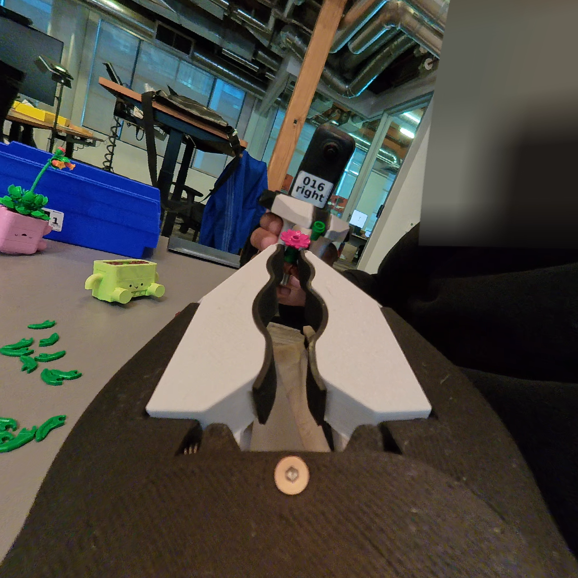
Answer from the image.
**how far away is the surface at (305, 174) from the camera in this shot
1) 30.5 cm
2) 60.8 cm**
1) 30.5 cm

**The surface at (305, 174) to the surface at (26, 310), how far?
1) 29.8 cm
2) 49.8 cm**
1) 29.8 cm

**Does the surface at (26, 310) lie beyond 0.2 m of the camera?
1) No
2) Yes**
2) Yes

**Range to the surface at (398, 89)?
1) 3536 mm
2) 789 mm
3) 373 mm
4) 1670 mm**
1) 3536 mm

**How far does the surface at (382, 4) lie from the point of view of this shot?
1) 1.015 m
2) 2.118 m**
2) 2.118 m

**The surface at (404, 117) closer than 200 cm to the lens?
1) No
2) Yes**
1) No

